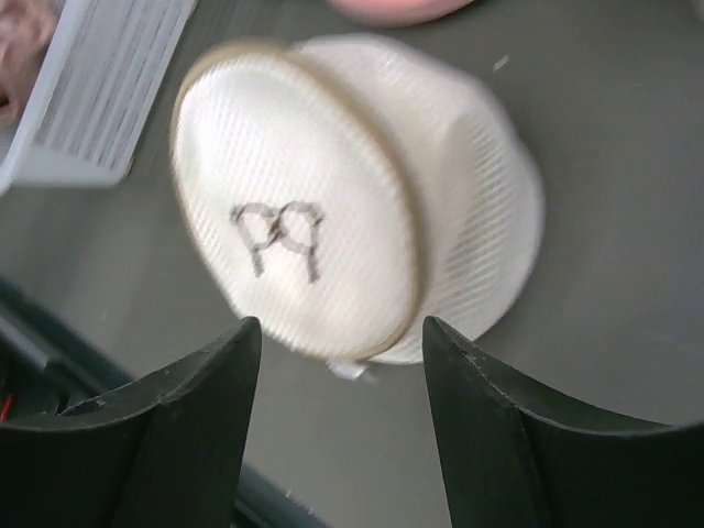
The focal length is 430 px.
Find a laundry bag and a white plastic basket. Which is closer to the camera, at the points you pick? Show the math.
Laundry bag: pixel (358, 184), depth ≈ 17.1 cm
White plastic basket: pixel (77, 132), depth ≈ 31.3 cm
Depths: 17.1 < 31.3
Closer: laundry bag
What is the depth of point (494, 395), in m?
0.08
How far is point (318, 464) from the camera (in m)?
0.27
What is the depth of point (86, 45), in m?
0.29
